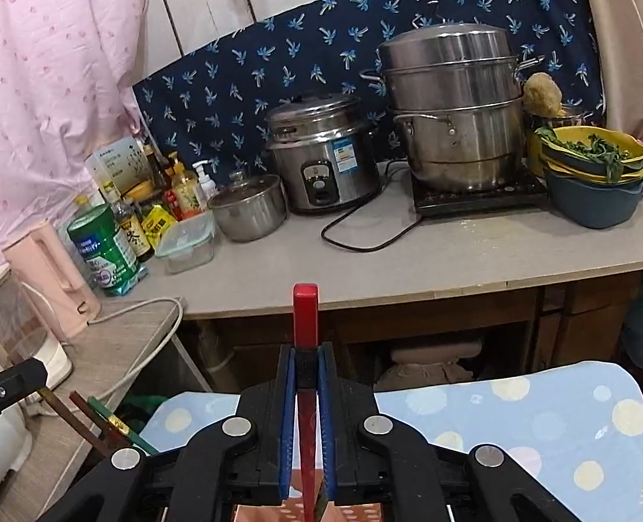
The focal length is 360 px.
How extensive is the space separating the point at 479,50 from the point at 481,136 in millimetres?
164

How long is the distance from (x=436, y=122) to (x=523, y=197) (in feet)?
0.758

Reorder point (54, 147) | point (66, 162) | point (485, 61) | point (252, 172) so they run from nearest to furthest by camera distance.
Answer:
point (485, 61), point (54, 147), point (66, 162), point (252, 172)

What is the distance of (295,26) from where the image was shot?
0.848m

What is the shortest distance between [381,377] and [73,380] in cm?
86.6

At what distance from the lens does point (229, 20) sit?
95.3cm

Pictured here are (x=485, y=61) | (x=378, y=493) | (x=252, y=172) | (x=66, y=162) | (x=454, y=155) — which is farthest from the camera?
(x=252, y=172)

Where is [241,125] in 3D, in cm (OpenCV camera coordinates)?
(-25.1, -43.5, 106.9)

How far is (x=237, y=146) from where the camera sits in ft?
3.700

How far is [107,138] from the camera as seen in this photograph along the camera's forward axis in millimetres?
969

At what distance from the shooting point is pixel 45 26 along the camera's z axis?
621mm

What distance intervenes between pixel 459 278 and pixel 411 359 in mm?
575

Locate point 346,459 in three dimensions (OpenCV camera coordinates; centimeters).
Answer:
(0.6, 4.3, 6.9)

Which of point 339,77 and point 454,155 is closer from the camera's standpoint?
point 454,155

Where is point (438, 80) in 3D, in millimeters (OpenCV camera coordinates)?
(209, -321, 557)

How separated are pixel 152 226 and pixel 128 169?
262mm

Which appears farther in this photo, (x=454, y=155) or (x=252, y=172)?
(x=252, y=172)

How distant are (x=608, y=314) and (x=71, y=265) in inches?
45.43

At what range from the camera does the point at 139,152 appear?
108.7 centimetres

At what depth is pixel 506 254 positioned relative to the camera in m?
0.548

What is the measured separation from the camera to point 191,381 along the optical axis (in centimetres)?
72.5

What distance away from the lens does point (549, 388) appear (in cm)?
34.7

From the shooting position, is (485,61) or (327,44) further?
(327,44)
